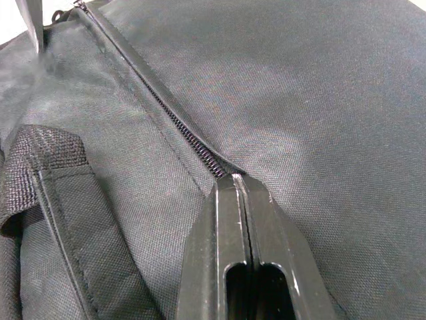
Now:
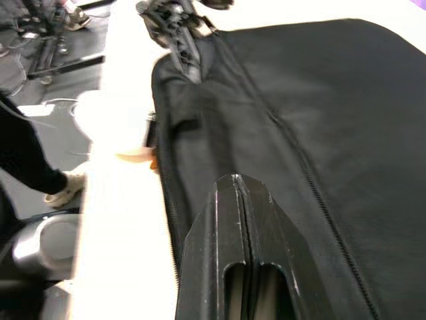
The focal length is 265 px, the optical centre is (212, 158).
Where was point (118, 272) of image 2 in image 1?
out of view
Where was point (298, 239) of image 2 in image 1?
on the gripper
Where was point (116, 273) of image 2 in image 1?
out of view
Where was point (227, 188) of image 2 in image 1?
on the gripper
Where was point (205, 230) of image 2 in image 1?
on the gripper
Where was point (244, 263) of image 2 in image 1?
on the gripper
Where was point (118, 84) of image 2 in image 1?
out of view
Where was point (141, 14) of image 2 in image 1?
out of view
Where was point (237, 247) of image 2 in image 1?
on the gripper
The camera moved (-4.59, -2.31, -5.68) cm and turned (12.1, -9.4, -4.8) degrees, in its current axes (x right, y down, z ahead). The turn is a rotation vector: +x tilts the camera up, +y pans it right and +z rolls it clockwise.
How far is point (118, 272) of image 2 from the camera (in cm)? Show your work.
Same point in image 1: out of view, so can't triangulate
Estimated depth ≈ 20.1 cm
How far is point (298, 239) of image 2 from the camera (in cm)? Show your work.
Same point in image 1: it moves with the camera, so can't triangulate
Estimated depth ≈ 6.8 cm
